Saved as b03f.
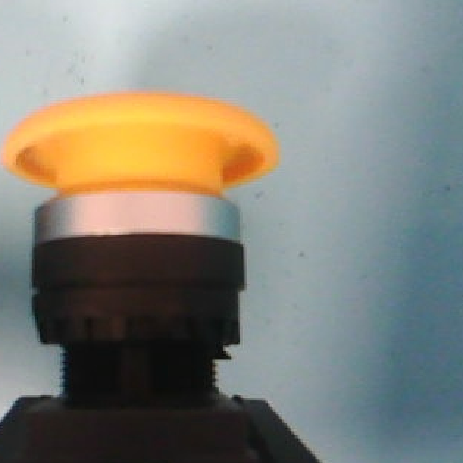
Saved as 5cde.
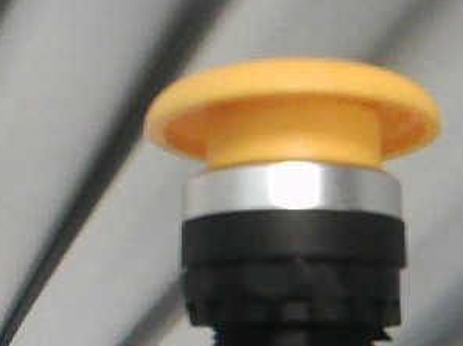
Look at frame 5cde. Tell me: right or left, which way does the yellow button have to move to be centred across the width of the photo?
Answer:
left
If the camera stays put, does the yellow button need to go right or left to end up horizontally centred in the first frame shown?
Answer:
right
